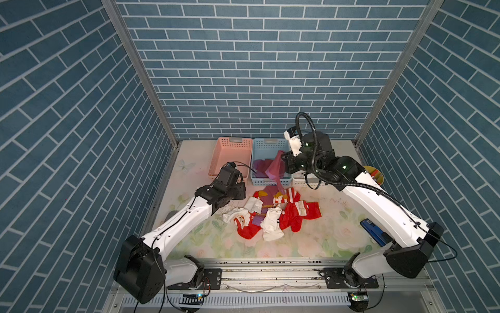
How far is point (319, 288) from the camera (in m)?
0.735
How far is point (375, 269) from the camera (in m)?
0.562
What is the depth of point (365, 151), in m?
1.205
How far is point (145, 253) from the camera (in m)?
0.447
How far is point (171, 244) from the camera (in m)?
0.448
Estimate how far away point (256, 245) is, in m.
0.839
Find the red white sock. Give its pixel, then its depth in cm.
(293, 214), 89.4 cm
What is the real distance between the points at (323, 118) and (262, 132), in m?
0.378
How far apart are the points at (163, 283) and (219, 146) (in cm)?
81.7
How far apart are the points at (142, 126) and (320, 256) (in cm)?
100.8
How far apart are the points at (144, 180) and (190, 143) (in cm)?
39.0
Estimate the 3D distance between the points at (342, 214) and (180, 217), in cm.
75.7
